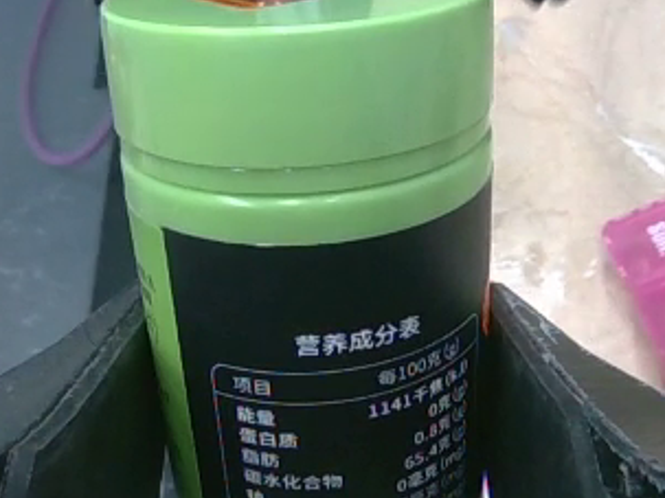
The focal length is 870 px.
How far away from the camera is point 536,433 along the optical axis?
0.11 metres

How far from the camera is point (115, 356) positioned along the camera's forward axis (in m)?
0.11

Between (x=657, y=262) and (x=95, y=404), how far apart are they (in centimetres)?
26.5

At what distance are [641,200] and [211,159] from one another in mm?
293

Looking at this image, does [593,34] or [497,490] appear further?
[593,34]

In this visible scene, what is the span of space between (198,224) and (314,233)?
14 mm

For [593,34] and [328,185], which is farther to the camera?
[593,34]

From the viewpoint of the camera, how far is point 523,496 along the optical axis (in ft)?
0.38

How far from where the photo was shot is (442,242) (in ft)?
0.34

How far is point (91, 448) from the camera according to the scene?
94mm

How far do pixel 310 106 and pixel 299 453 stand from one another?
0.147 ft

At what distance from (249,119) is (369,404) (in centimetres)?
3.9

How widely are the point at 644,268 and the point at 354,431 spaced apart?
0.782 ft

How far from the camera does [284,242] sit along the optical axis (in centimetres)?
9.7

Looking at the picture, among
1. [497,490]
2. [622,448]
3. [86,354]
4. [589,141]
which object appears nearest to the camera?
[622,448]

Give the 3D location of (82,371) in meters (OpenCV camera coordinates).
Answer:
(-0.029, 0.014, 0.101)

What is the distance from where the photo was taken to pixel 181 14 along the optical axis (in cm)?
9.4

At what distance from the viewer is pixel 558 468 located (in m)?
0.10

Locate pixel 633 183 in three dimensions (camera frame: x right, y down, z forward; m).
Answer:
(0.124, -0.027, 0.355)

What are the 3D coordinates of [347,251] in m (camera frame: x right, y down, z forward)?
(0.002, 0.000, 0.098)

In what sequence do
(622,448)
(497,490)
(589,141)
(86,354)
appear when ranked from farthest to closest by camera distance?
1. (589,141)
2. (497,490)
3. (86,354)
4. (622,448)

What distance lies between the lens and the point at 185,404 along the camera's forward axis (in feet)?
0.38

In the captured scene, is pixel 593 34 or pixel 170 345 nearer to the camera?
pixel 170 345
